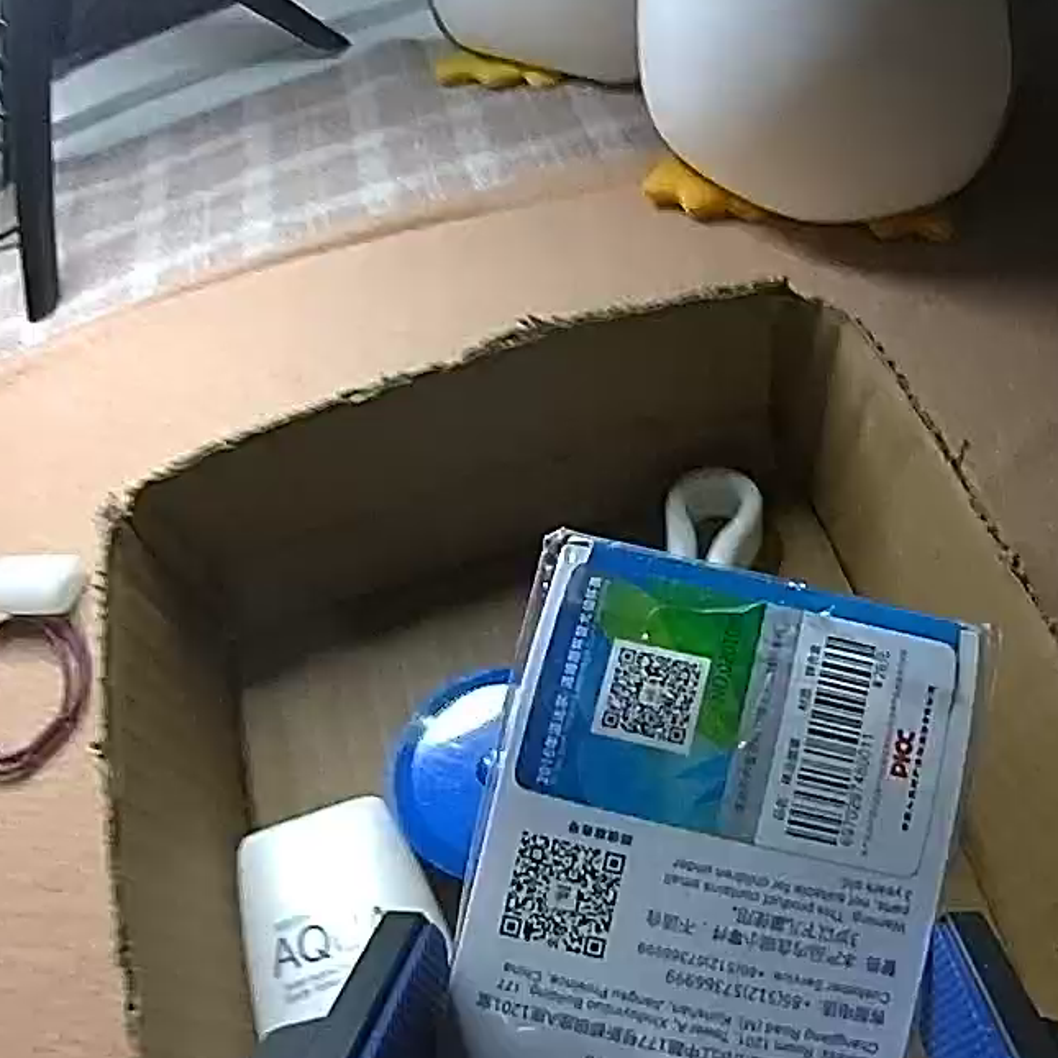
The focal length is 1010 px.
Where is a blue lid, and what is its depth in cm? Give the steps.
Pixel: (448, 745)
Opposite edges: (421, 860), (462, 674)
Span in pixels = √((462 - 421)² + (860 - 674)²) = 190 px
True span ≈ 4.1 cm
Distance = focal length × true span / span in pixels = 1010 × 4.1 / 190 = 21.8 cm
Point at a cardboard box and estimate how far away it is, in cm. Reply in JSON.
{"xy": [340, 560], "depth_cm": 23.8}
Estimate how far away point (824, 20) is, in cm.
23.1
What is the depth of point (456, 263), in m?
0.315
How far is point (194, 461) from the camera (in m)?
0.199
